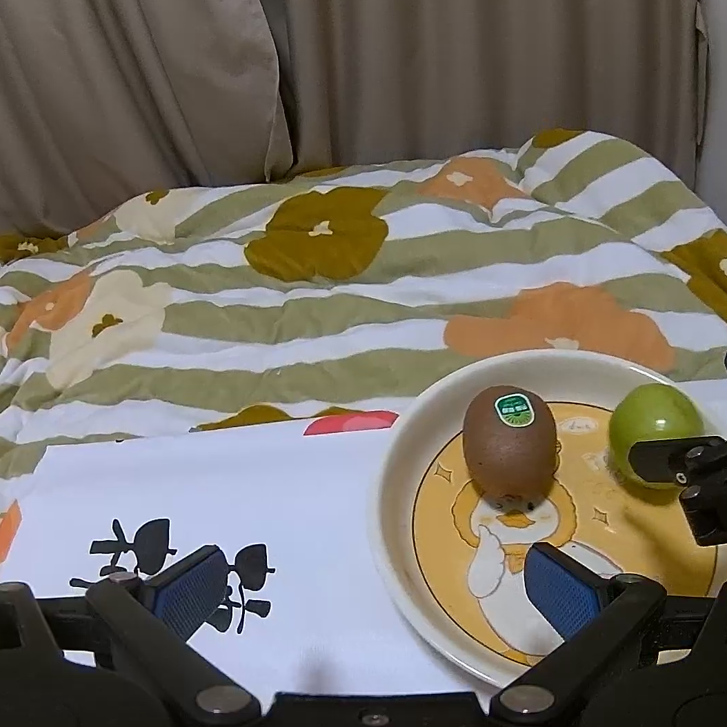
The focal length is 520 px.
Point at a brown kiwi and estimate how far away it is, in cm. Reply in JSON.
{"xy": [511, 442], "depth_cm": 23.8}
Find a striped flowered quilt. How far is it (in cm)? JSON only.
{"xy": [313, 279], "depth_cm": 77.6}
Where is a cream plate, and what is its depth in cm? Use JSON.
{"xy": [403, 528], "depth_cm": 24.3}
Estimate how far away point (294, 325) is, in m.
0.703
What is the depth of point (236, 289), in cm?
77.5
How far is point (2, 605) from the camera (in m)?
0.075
